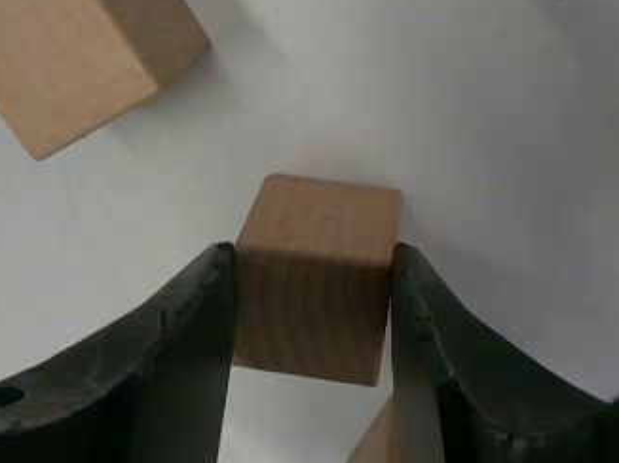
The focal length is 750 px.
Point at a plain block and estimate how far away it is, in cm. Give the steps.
Pixel: (318, 240)
Endpoints: (299, 374), (325, 182)
Apparent size = √((325 − 299)² + (374 − 182)²) = 194 px
Real size ≈ 3.9 cm
Depth = focal length × real size / apparent size = 750 × 3.9 / 194 = 15.1 cm
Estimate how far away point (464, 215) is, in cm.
16.2
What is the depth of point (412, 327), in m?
0.106
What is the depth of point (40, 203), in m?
0.174
